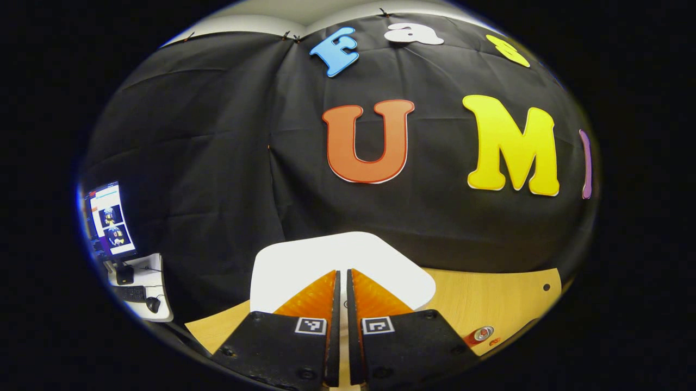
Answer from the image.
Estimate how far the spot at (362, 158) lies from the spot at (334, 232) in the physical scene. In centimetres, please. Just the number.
32.4
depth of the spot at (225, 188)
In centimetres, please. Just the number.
59.3
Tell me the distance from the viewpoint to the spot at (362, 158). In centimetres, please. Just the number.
53.0
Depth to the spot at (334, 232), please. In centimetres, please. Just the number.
64.8
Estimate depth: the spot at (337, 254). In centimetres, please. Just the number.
23.7
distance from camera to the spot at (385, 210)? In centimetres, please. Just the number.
52.8
